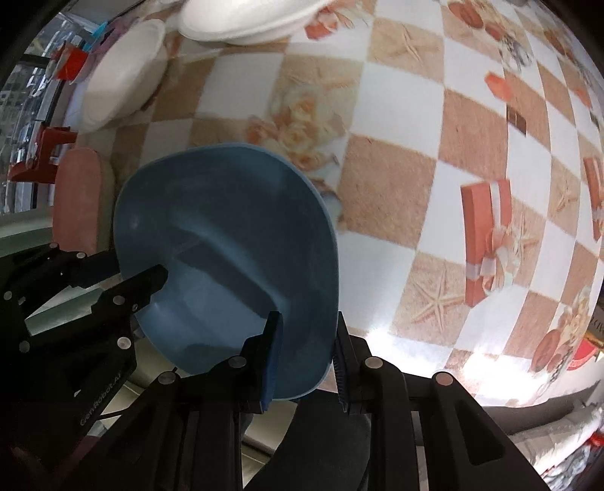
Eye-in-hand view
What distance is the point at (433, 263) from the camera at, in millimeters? 147 mm
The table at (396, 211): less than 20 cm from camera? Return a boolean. true
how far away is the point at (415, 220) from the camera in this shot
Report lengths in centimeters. 14.4 cm
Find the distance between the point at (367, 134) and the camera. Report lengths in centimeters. 13.8 cm
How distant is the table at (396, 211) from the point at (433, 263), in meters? 0.046 m
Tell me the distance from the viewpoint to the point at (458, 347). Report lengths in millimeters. 153 mm
